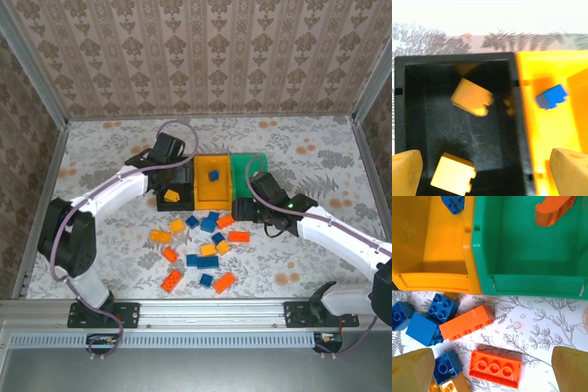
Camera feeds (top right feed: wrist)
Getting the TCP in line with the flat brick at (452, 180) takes 3 cm left and 9 cm down.
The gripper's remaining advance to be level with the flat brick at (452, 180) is 5 cm.
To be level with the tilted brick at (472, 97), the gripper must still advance 11 cm.
